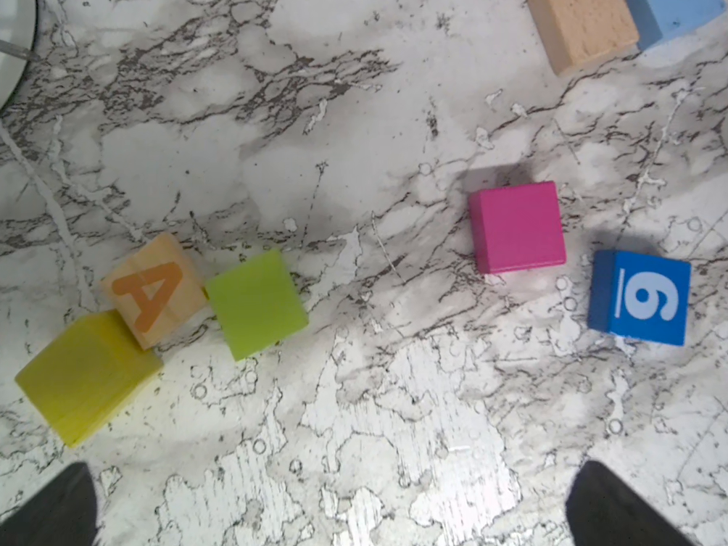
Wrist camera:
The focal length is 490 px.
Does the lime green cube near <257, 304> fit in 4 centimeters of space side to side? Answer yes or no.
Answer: Yes.
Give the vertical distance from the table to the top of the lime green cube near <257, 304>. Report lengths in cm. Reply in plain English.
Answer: Its top is 1.5 centimeters up.
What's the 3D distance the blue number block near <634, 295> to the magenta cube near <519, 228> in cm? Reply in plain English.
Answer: 4.8 centimeters
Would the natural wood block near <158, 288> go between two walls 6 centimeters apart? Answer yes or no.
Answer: Yes.
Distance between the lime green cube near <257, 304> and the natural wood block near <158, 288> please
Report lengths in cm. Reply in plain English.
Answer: I get 3.7 centimeters.
